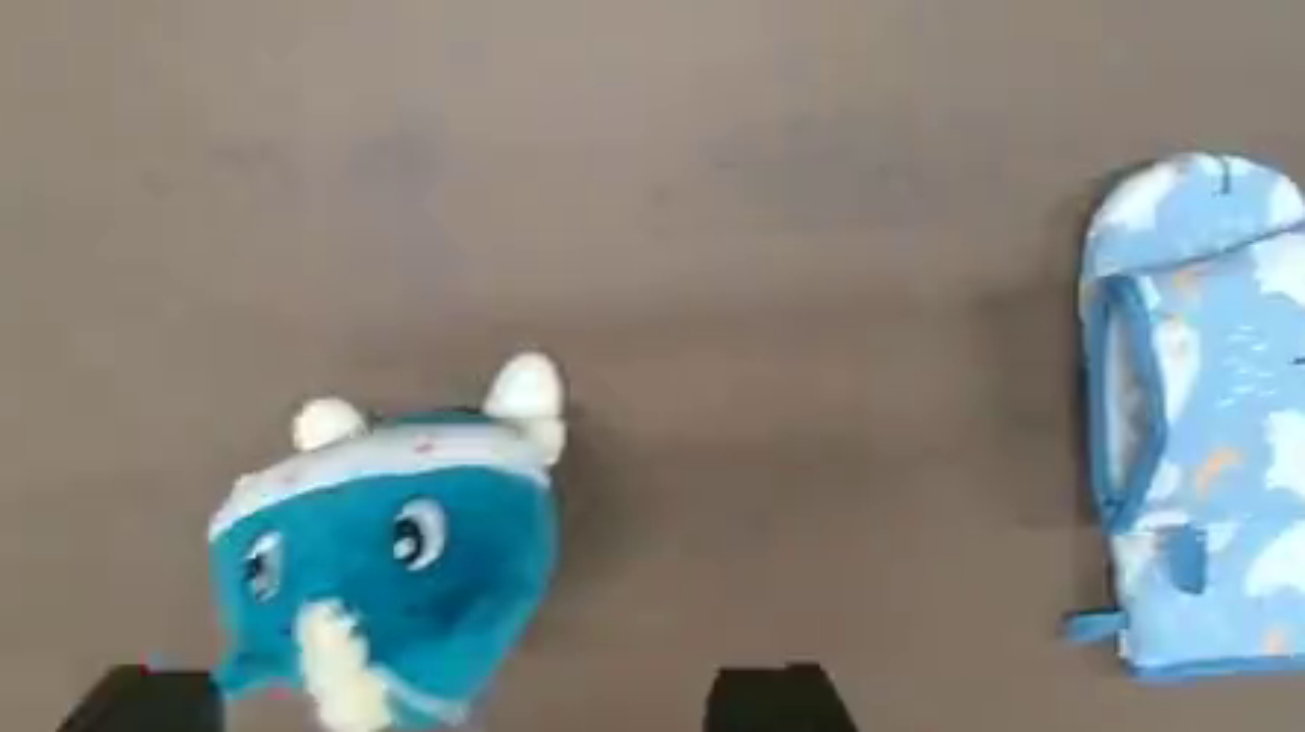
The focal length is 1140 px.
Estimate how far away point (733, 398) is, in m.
0.576
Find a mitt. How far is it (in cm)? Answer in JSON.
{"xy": [1274, 427], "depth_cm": 52.7}
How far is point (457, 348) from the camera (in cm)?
57.7
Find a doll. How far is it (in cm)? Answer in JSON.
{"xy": [386, 545], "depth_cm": 41.5}
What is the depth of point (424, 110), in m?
0.559
